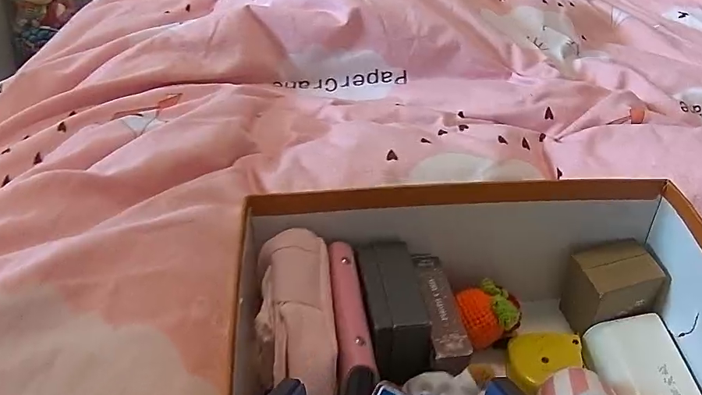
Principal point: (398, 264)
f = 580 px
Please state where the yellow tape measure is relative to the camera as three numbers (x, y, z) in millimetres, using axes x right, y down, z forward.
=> (102, 73, 390)
